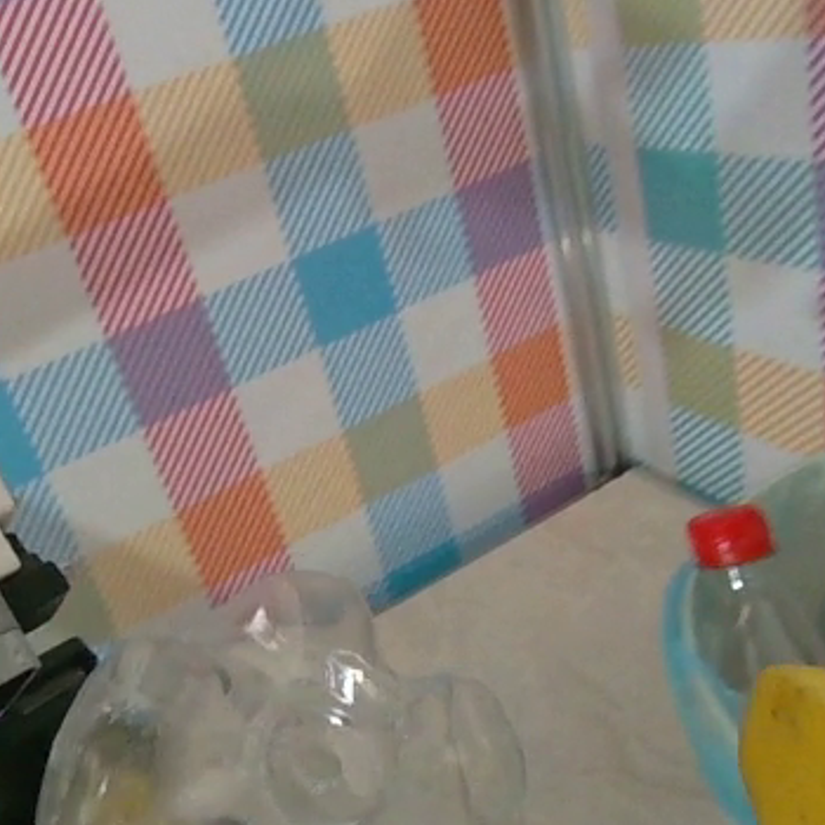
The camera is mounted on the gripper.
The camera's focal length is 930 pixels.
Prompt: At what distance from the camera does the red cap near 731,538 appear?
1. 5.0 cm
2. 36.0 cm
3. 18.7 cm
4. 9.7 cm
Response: 2

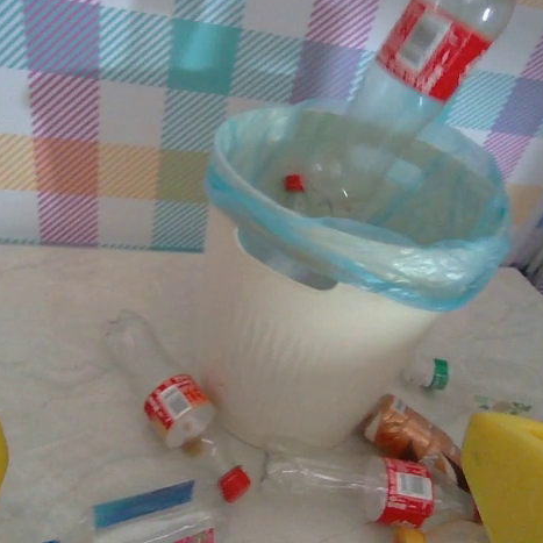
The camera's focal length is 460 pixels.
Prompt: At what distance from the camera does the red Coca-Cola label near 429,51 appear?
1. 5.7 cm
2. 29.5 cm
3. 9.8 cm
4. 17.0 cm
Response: 2

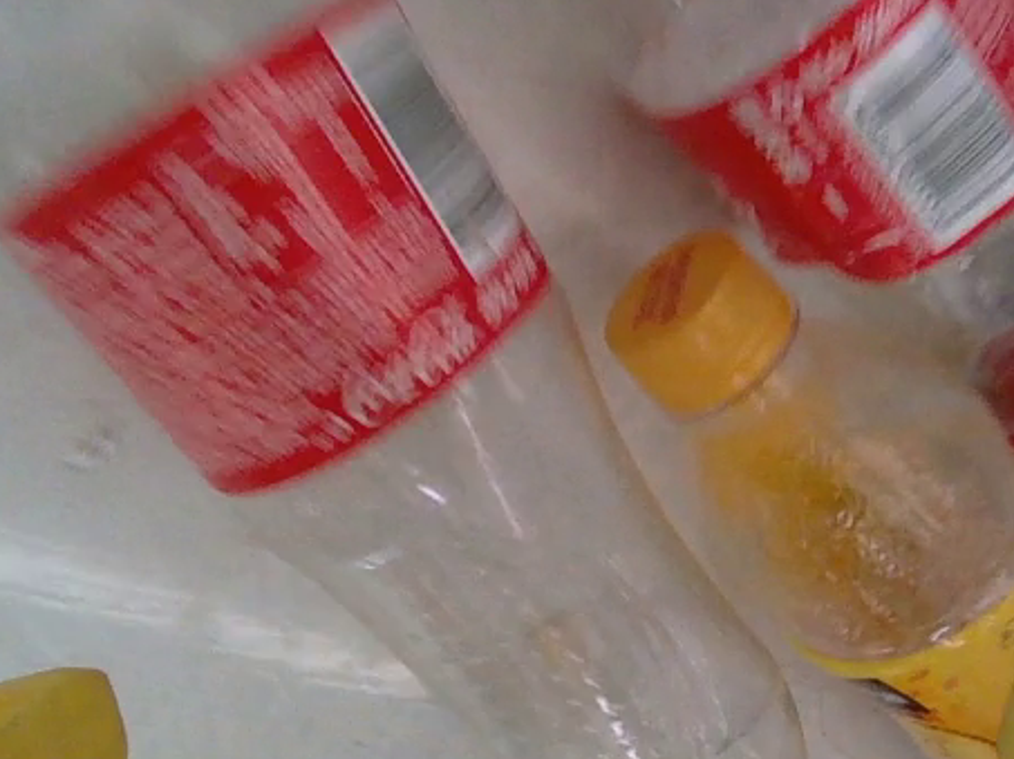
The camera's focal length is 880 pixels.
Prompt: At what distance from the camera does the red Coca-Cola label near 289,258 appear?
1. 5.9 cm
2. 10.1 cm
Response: 2

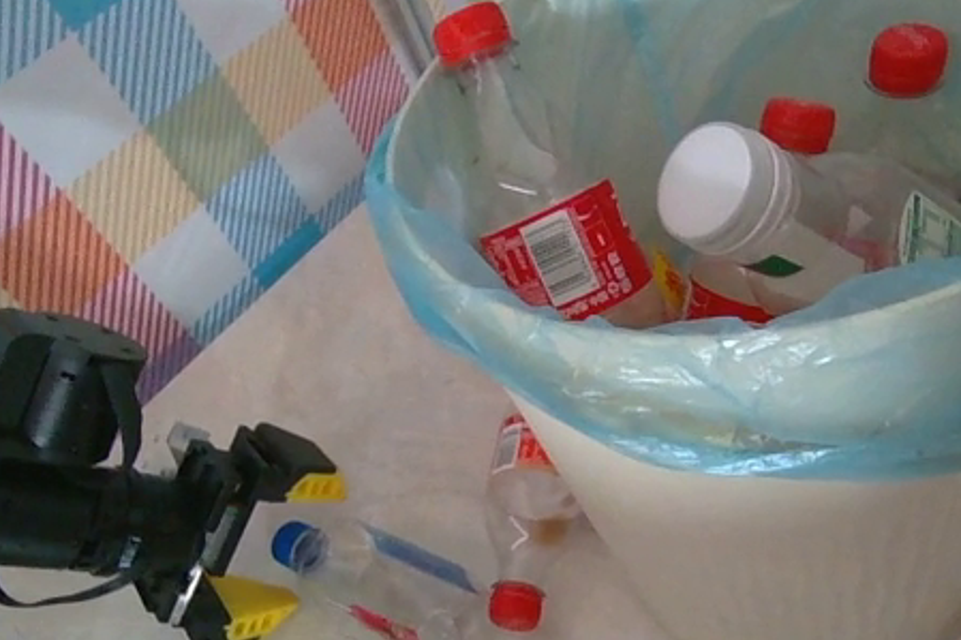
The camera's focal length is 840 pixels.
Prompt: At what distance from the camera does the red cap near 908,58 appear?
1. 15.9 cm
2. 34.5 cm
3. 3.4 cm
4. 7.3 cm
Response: 2

